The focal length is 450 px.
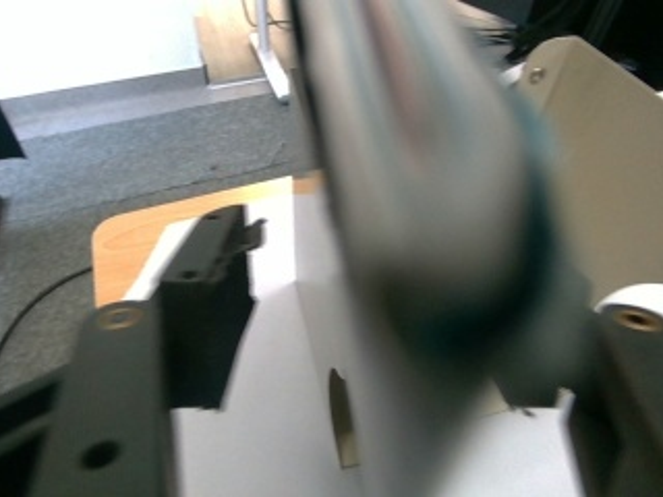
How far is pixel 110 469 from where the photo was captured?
49 millimetres

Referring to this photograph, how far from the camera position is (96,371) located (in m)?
0.06

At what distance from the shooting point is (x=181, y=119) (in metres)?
1.60

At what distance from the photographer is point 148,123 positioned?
5.187 feet

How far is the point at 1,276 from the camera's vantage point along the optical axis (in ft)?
3.75

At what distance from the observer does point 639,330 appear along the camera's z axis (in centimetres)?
7.3

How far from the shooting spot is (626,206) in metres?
0.23

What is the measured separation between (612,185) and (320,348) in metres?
0.19

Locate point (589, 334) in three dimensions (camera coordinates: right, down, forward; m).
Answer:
(0.045, 0.015, 0.078)

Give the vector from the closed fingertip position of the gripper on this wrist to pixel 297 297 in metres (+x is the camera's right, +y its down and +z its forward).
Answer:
(-0.033, 0.034, 0.221)

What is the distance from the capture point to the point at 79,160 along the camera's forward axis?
4.732ft

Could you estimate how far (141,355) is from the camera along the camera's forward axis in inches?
2.61

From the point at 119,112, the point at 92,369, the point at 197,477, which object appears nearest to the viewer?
the point at 92,369

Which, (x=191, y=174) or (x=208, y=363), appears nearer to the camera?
(x=208, y=363)

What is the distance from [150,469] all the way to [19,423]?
0.03m

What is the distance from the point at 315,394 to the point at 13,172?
1.53 meters

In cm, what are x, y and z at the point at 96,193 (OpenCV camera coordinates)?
(-71.4, -16.7, 134.7)

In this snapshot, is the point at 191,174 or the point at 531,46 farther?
the point at 531,46

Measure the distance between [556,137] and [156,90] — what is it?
1.69 metres

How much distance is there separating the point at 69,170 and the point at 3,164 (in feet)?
0.75

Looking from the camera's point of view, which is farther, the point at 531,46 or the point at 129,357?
the point at 531,46

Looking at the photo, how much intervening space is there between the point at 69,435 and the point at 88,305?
118.5 centimetres

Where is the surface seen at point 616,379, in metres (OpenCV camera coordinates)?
(0.042, 0.019, 0.066)

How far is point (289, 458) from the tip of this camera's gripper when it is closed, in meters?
0.20

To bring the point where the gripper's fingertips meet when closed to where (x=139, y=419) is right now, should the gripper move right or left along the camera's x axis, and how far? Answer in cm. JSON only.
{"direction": "left", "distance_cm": 3.2}

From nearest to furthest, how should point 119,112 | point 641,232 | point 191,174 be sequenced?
1. point 641,232
2. point 191,174
3. point 119,112

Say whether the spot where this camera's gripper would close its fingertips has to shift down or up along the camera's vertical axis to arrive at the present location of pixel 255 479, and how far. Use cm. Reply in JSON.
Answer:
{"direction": "down", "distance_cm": 13.0}
